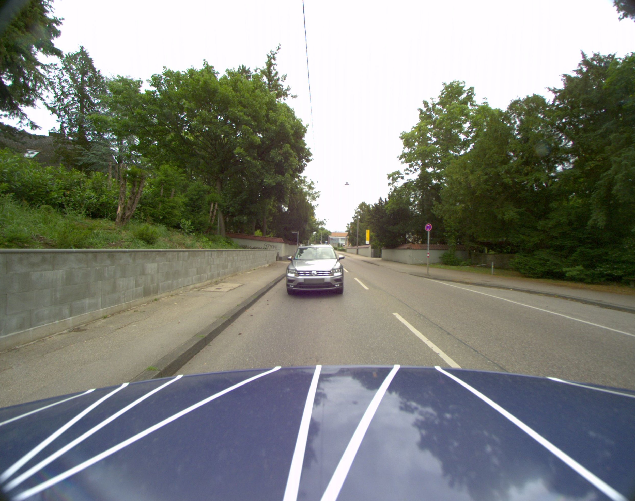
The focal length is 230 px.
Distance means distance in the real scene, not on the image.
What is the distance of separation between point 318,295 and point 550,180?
545 inches

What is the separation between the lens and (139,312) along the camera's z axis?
16.5ft

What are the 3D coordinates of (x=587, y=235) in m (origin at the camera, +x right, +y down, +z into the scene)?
(12.41, -0.68, 10.55)

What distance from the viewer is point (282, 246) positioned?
23344mm

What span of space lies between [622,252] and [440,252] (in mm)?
12345

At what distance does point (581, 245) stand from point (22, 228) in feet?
68.0

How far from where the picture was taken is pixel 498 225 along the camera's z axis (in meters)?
13.4

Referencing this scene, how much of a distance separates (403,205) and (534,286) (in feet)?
42.5

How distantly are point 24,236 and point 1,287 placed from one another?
8.05ft

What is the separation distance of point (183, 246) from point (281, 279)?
4496 millimetres

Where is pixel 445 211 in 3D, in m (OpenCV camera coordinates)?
(8.52, -2.59, 15.34)

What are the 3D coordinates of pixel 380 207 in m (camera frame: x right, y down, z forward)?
(7.29, -4.93, 26.65)

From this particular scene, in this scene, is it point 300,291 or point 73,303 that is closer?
point 73,303

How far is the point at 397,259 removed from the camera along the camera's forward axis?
2504 centimetres

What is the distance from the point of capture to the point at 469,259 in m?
21.9

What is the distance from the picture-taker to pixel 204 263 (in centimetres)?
792

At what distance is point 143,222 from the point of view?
8864 millimetres

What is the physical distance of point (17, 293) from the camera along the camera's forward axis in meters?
3.03

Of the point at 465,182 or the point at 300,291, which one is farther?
the point at 465,182

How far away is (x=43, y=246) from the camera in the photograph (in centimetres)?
469

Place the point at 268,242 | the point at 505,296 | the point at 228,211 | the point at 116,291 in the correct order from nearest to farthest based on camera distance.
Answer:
1. the point at 116,291
2. the point at 505,296
3. the point at 228,211
4. the point at 268,242

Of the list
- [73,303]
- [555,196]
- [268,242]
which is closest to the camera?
[73,303]

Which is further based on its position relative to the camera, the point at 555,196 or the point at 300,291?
the point at 555,196
